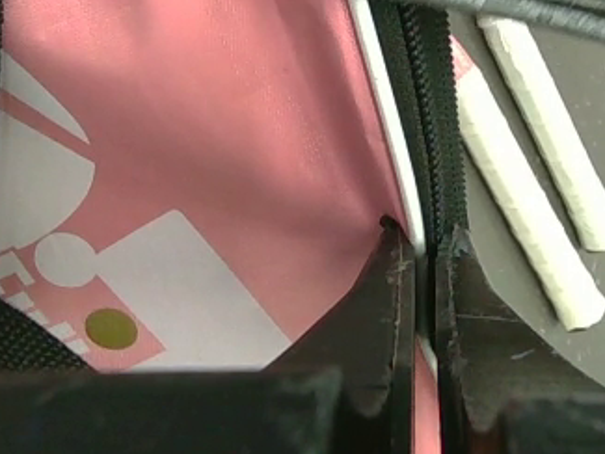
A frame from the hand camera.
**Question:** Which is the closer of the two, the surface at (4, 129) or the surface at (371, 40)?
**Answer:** Going with the surface at (371, 40).

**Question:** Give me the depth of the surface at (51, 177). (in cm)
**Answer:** It's 17.1 cm away.

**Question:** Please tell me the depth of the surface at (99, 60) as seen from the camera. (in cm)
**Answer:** Around 15.1 cm.

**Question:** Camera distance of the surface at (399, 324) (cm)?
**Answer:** 9.6 cm.

